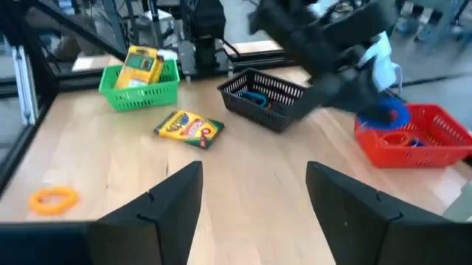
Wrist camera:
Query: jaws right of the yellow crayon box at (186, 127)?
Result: Yes
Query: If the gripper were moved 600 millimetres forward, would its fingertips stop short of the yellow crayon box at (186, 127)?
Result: No
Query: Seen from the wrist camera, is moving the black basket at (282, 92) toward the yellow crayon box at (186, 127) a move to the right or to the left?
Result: Left
